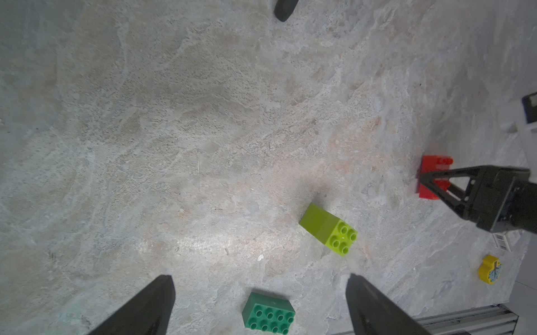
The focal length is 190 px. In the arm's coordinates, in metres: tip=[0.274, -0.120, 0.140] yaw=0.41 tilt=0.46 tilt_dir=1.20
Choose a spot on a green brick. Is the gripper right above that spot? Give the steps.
Green brick: at (267, 312)
Spot straight below the gripper: (225, 207)
Gap right in the image ≈ 0.044 m
Gap up in the image ≈ -0.123 m
Image right, in the arm's axes = (cos(yaw), sin(yaw)) = (cos(0.41), sin(0.41)) = (0.917, 0.399)
Image up, in the arm's axes = (-sin(yaw), cos(yaw)) = (-0.399, 0.917)
Move = gap right × image right + gap up × image up = 0.044 × (0.917, 0.399) + (-0.123) × (-0.399, 0.917) = (0.089, -0.095) m
Target = tip + move = (0.274, -0.120) + (0.089, -0.095) = (0.363, -0.215) m
Length of the move = √(0.089² + (-0.095)²) = 0.130 m
Lined up (within 0.02 m)? 0.130 ≥ 0.02, so no
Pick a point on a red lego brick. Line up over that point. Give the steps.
Red lego brick: at (433, 163)
Spot straight below the gripper: (225, 207)
Gap right in the image ≈ 0.314 m
Gap up in the image ≈ 0.038 m
Image right, in the arm's axes = (cos(yaw), sin(yaw)) = (cos(0.41), sin(0.41)) = (0.917, 0.399)
Image up, in the arm's axes = (-sin(yaw), cos(yaw)) = (-0.399, 0.917)
Move = gap right × image right + gap up × image up = 0.314 × (0.917, 0.399) + 0.038 × (-0.399, 0.917) = (0.273, 0.160) m
Target = tip + move = (0.274, -0.120) + (0.273, 0.160) = (0.547, 0.040) m
Length of the move = √(0.273² + 0.160²) = 0.316 m
Lined up before the move (within 0.02 m)? 0.316 ≥ 0.02, so no
